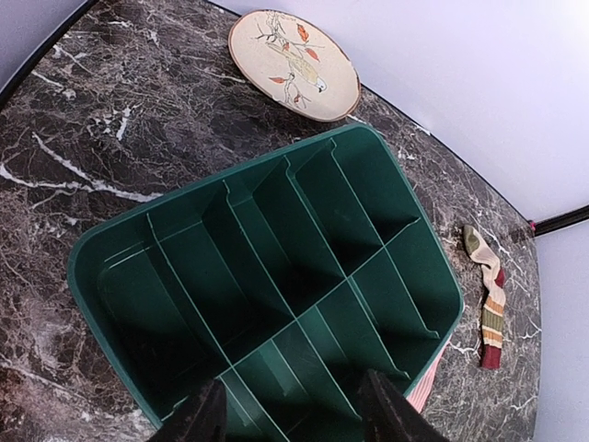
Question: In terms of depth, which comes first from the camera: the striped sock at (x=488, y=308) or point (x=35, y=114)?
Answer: point (x=35, y=114)

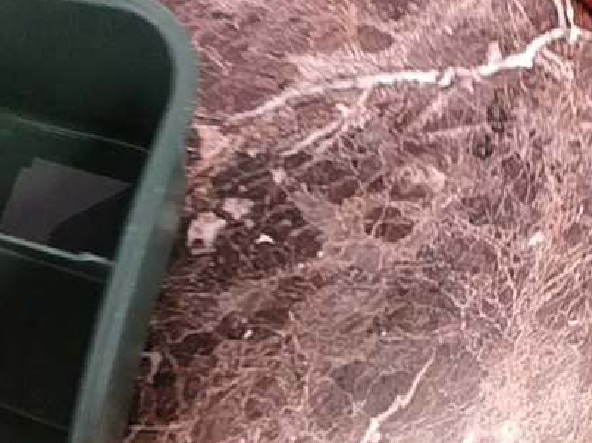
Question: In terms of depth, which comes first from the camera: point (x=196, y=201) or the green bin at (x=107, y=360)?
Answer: the green bin at (x=107, y=360)

